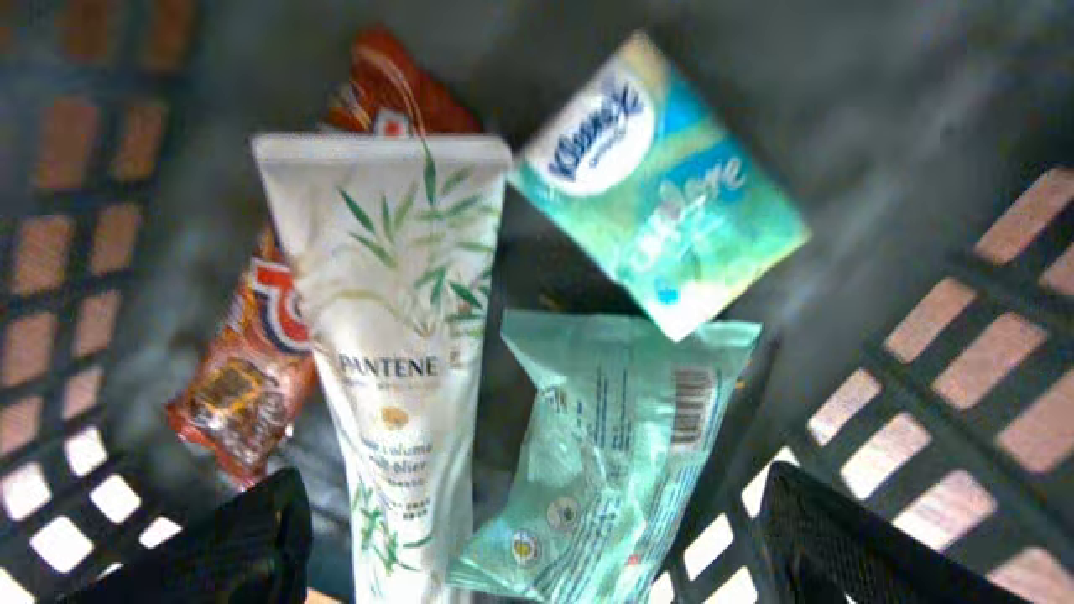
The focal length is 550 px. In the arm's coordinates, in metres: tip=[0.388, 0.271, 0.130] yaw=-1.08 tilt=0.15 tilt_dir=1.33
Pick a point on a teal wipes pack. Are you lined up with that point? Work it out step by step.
Teal wipes pack: at (635, 391)
Spot straight below the gripper: (569, 302)
Gap right in the picture: about 0.022 m
Gap up in the picture: about -0.015 m
Picture right, in the arm's axes = (cos(yaw), sin(yaw)) = (cos(-1.08), sin(-1.08)) = (0.471, -0.882)
Picture up, in the arm's axes = (-sin(yaw), cos(yaw)) = (0.882, 0.471)
Move = gap right * picture right + gap up * picture up = 0.022 * (0.471, -0.882) + (-0.015) * (0.882, 0.471) = (-0.003, -0.026) m
New position = tip + move = (0.388, 0.271) + (-0.003, -0.026) = (0.385, 0.245) m
Length of the move = sqrt((-0.003)^2 + (-0.026)^2) = 0.026 m
Lined up (within 0.02 m)? 0.026 >= 0.02, so no
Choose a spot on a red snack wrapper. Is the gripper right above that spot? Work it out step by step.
Red snack wrapper: at (232, 411)
Spot straight below the gripper: (569, 302)
Gap right in the picture: about -0.120 m
Gap up in the picture: about -0.042 m
Picture right, in the arm's axes = (cos(yaw), sin(yaw)) = (cos(-1.08), sin(-1.08)) = (0.471, -0.882)
Picture up, in the arm's axes = (-sin(yaw), cos(yaw)) = (0.882, 0.471)
Move = gap right * picture right + gap up * picture up = -0.120 * (0.471, -0.882) + (-0.042) * (0.882, 0.471) = (-0.094, 0.086) m
New position = tip + move = (0.388, 0.271) + (-0.094, 0.086) = (0.294, 0.357) m
Length of the move = sqrt((-0.094)^2 + 0.086^2) = 0.127 m
Lined up (within 0.02 m)? 0.127 >= 0.02, so no
